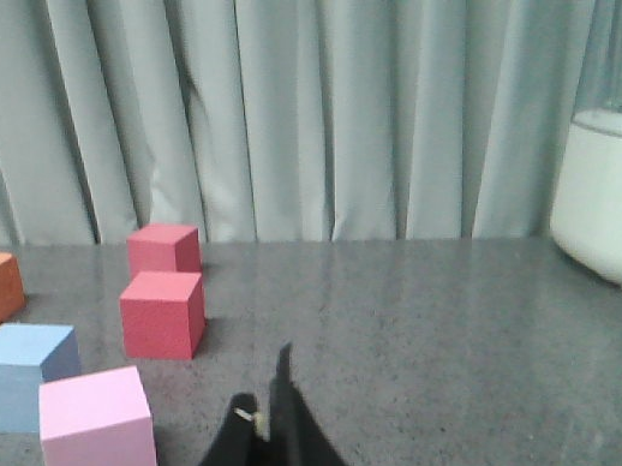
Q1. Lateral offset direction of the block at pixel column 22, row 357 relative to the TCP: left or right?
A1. My answer: left.

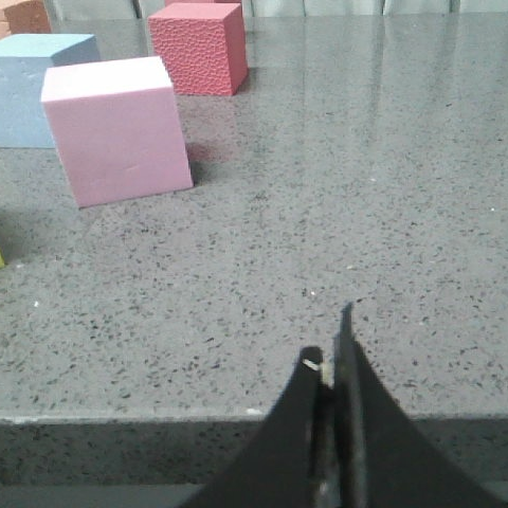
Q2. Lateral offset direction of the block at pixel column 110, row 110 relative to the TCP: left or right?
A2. My answer: left.

